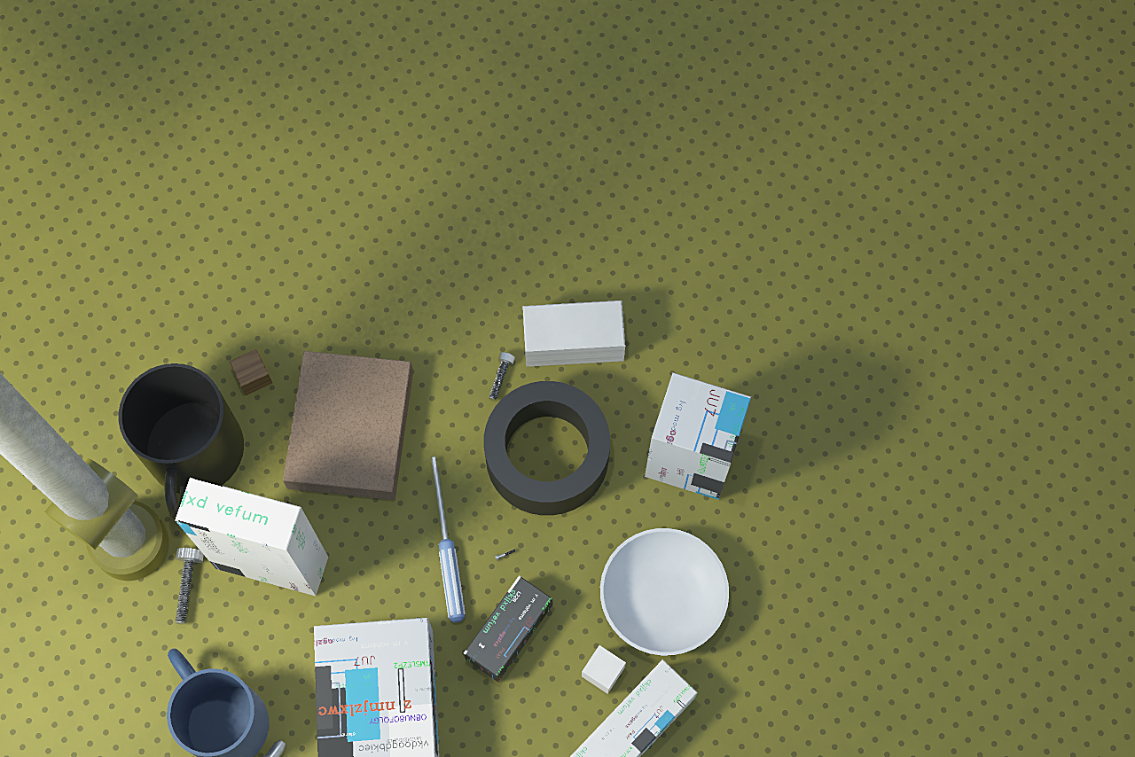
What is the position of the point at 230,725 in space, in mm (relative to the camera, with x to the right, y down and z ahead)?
(-296, 305, 1547)

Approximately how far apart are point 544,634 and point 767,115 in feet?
1.84

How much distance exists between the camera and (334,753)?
1.48 meters

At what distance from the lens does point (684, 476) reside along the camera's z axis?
158.2 cm

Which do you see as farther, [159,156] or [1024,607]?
[159,156]

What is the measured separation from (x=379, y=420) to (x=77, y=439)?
11.17 inches

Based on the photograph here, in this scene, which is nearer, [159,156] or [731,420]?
[731,420]

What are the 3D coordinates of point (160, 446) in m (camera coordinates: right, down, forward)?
(-0.375, 0.063, 1.628)

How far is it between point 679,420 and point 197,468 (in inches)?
16.74

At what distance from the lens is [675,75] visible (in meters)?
1.76

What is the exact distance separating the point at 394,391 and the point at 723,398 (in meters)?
0.31

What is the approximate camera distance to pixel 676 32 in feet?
5.82

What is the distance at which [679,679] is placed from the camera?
152.9 cm

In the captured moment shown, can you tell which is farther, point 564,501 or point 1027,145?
point 1027,145

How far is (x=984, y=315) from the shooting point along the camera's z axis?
1.68 metres

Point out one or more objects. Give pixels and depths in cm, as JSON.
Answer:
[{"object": "cube", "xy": [250, 371], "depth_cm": 162.7}, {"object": "mug", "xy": [179, 428], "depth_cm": 163.4}]

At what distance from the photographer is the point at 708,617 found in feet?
5.15

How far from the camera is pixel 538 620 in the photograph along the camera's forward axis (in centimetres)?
156.2
